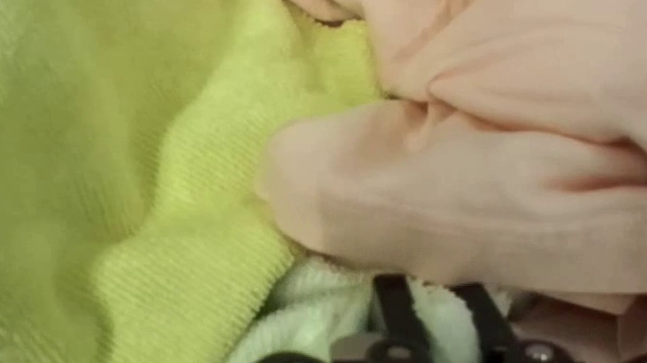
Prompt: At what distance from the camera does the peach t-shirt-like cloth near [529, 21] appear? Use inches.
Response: Depth: 6.9 inches.

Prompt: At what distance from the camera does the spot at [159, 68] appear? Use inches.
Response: Depth: 7.3 inches.

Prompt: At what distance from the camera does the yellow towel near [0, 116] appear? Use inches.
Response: Depth: 5.3 inches.

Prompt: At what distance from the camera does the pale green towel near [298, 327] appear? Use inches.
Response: Depth: 6.2 inches.

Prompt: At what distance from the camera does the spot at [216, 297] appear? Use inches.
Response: Depth: 6.5 inches.

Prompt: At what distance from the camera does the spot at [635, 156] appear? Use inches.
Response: Depth: 6.1 inches.

